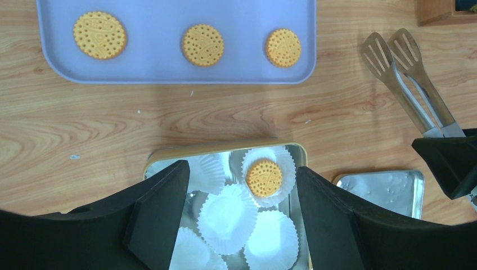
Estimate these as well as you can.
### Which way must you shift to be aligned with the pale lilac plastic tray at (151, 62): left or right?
Left.

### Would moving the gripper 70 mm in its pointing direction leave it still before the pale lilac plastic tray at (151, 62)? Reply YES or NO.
YES.

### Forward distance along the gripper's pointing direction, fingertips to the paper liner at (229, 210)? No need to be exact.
About 4 cm.

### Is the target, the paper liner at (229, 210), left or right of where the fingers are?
Left.

